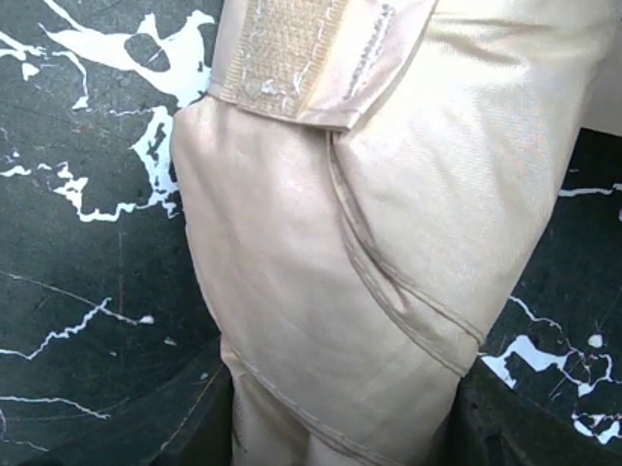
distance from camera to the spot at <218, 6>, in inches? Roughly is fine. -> About 6 inches
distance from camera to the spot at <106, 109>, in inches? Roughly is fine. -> About 6 inches
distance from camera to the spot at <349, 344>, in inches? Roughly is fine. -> About 4 inches
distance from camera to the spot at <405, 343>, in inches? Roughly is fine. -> About 4 inches
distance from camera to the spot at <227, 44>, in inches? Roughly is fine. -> About 4 inches
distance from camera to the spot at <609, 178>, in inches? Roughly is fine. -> About 7 inches
